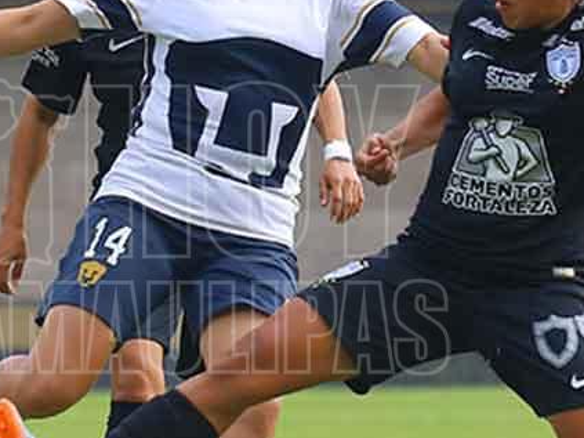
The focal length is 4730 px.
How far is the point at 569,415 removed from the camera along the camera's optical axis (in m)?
11.1

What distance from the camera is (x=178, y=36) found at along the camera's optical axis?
12172 mm

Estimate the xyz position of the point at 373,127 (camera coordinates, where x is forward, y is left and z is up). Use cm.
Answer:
(4428, -76, 85)

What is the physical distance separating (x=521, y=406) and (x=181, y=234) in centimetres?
2391

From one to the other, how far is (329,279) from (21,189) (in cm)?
273

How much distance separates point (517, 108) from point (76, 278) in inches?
51.1

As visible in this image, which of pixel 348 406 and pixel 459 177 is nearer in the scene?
pixel 459 177

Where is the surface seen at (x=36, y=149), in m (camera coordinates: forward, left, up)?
(14.12, 0.76, 0.21)

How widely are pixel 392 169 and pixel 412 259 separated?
424mm

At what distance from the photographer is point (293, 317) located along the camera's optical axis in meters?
11.3

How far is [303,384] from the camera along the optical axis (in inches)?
440

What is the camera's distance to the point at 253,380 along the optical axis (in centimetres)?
1118

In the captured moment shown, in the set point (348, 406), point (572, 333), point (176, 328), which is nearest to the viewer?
point (572, 333)

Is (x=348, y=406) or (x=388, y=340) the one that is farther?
(x=348, y=406)

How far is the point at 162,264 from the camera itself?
11949mm

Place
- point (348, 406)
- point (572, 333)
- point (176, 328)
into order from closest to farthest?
point (572, 333)
point (176, 328)
point (348, 406)

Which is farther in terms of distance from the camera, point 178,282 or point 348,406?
point 348,406

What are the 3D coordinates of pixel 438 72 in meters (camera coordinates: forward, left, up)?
(12.28, -0.38, 0.38)

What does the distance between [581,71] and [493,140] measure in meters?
0.29

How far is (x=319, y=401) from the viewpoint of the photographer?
3856 centimetres

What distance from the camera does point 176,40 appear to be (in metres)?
12.2

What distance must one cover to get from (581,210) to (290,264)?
4.17ft

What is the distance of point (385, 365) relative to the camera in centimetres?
1129
